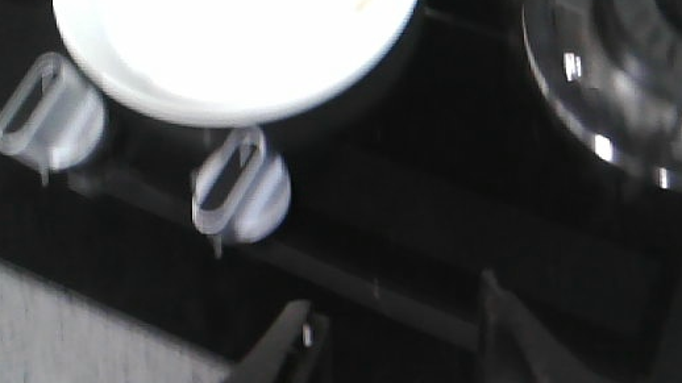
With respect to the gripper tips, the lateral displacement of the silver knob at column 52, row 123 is 0.152 m to the left.
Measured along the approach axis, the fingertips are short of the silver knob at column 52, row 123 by 0.176 m.
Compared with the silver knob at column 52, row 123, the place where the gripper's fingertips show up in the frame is lower.
